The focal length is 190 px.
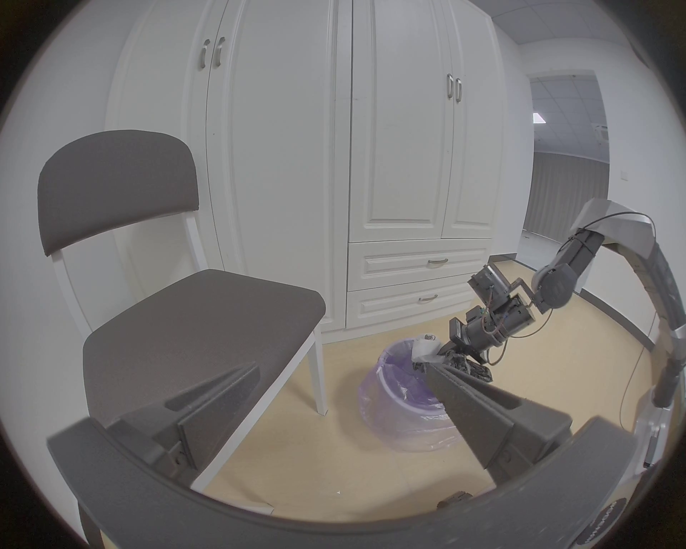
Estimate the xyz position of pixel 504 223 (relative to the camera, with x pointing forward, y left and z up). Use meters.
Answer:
(1.562, -1.744, 0.565)

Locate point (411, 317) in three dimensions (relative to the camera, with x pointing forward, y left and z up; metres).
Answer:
(0.854, -0.333, -0.203)

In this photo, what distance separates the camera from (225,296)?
0.307m

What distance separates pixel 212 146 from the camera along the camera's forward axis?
1.191 ft

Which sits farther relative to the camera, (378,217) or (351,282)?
(351,282)

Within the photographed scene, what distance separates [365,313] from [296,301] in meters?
0.490

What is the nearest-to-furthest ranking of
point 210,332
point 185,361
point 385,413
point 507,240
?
point 185,361, point 210,332, point 385,413, point 507,240

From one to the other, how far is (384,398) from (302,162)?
2.023 ft

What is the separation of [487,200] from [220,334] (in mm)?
1049

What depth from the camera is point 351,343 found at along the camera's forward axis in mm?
787

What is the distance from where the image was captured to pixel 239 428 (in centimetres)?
14.3

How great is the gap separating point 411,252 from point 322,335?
19.26 inches

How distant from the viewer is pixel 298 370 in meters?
0.653

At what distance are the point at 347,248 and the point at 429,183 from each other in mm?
377

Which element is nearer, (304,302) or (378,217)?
(304,302)

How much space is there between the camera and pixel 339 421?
0.477 meters

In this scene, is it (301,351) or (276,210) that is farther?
(276,210)

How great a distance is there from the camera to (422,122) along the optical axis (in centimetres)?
47.6

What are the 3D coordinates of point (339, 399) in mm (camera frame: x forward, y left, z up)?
(548, 12, -414)

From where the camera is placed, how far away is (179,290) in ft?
1.033

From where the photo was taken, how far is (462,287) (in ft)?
2.866

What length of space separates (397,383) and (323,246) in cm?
43.2

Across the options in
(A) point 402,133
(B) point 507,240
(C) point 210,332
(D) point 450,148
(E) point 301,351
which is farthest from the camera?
(B) point 507,240
